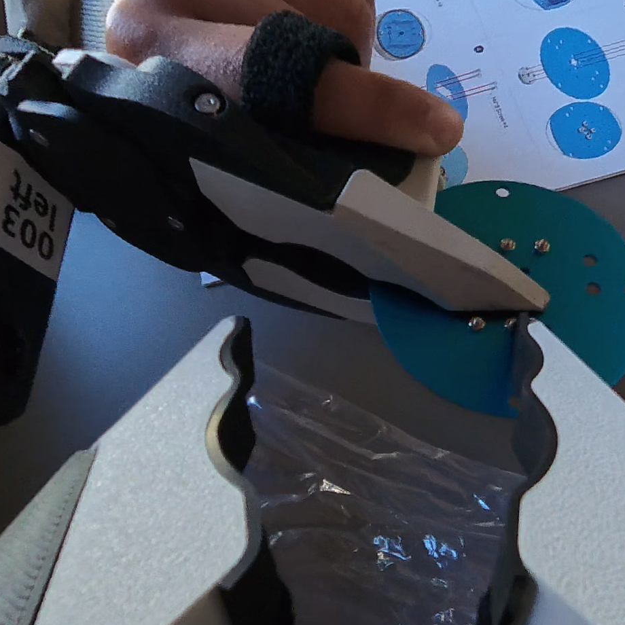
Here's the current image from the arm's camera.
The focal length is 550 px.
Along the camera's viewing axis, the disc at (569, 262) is 6.1in out.
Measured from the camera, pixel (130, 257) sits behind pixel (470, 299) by 5.9in.
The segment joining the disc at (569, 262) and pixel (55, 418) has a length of 9.0in.
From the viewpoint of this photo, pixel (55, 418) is 10.3in away.
